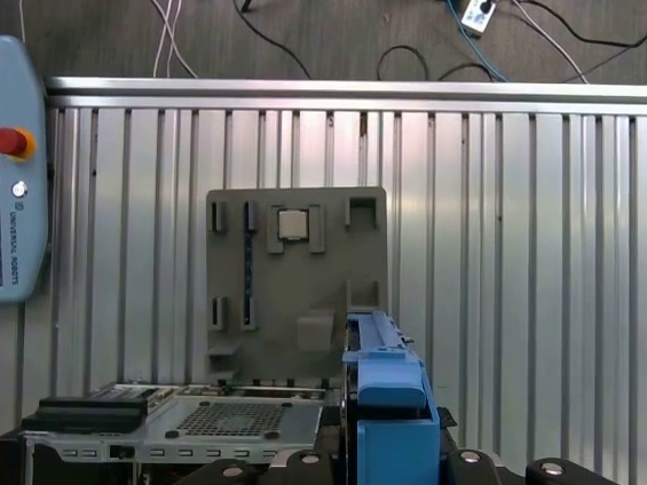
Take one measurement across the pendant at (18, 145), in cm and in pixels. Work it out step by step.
True size ≈ 28.9 cm
Opposite edges: (18, 41), (18, 301)
Size in the image = 301 - 41 = 260 px
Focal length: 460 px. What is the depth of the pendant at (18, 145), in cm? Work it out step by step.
Depth = focal length * true size / size in the image = 460 * 28.9 / 260 = 51.1 cm
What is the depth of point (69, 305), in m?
0.529
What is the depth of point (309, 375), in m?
0.517
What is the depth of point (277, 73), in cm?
140.2
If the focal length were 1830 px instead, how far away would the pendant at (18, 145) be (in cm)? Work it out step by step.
Depth = focal length * true size / size in the image = 1830 * 28.9 / 260 = 203.4 cm
